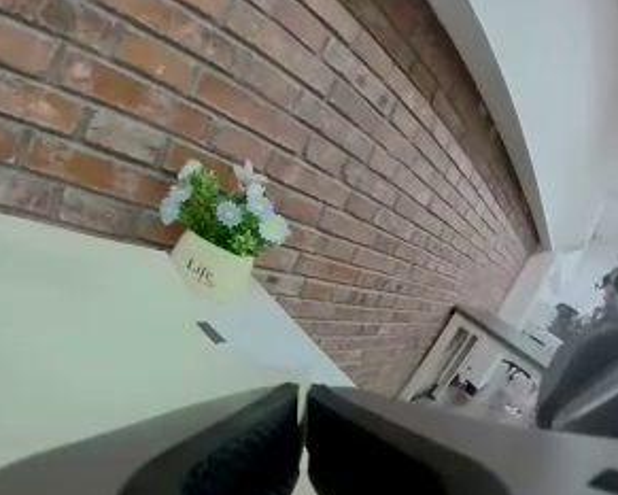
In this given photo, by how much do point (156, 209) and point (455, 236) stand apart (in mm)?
1141

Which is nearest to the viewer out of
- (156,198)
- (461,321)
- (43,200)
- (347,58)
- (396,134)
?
(43,200)

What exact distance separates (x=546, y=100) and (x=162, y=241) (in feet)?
4.239

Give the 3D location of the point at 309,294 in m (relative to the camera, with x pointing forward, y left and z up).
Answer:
(0.817, -0.001, -0.120)

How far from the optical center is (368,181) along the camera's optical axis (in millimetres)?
765

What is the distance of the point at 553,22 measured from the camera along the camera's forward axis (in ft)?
2.495

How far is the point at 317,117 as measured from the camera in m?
0.590

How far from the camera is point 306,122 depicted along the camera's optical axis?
58.0 centimetres

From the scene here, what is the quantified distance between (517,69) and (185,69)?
831mm

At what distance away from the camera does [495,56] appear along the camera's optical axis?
2.053 ft

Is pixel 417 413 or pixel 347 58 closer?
pixel 417 413

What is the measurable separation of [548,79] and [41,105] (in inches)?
54.03

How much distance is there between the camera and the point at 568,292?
351.0 cm

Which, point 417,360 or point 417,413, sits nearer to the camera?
point 417,413

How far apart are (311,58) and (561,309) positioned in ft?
12.894

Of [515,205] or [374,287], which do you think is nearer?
[374,287]

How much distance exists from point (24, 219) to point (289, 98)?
1.527 feet

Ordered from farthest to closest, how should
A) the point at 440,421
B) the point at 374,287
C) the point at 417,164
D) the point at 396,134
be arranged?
the point at 374,287, the point at 417,164, the point at 396,134, the point at 440,421

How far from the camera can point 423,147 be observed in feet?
2.775

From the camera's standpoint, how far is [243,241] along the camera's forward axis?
0.417 meters

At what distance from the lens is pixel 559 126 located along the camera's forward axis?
3.807ft

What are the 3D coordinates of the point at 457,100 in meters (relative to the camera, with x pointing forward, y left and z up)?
(0.850, -0.441, 0.427)

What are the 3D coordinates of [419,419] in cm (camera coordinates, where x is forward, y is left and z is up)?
(8.4, -3.2, -4.9)
